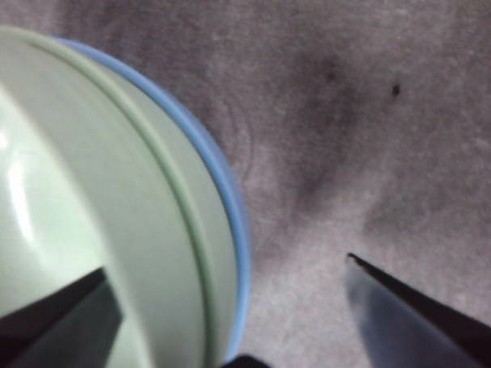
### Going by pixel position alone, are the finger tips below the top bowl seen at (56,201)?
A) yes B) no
A

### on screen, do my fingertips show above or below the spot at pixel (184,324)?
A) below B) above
B

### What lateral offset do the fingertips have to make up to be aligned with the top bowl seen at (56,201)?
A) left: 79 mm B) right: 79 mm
A

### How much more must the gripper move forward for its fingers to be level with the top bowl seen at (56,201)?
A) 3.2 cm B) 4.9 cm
A

